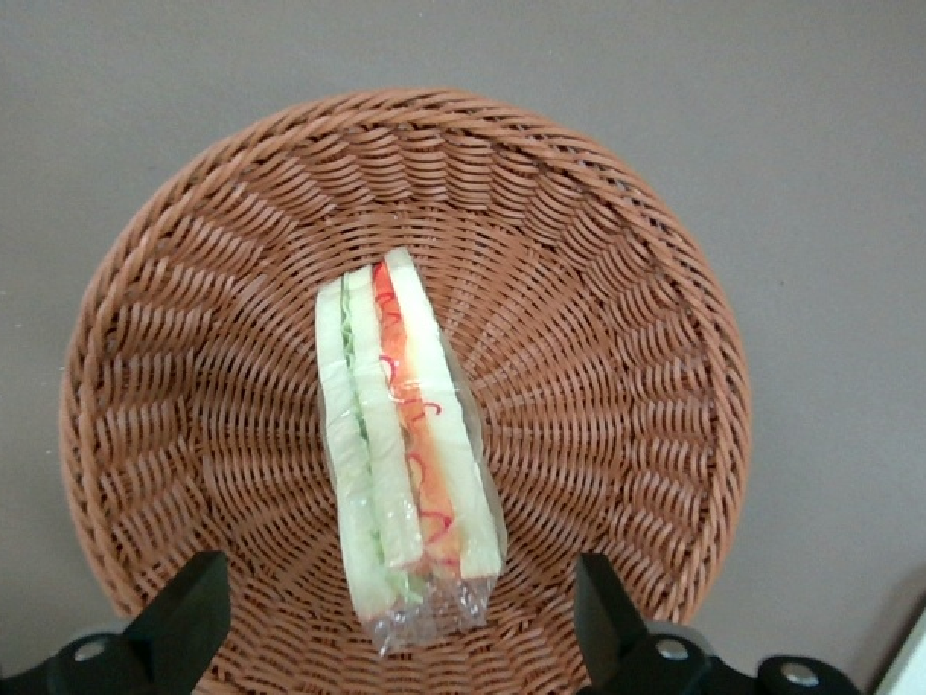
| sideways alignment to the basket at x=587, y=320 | Right 80 mm |
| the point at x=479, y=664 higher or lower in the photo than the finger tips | Lower |
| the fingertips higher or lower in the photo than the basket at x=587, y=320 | Lower |
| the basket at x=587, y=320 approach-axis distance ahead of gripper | 135 mm |
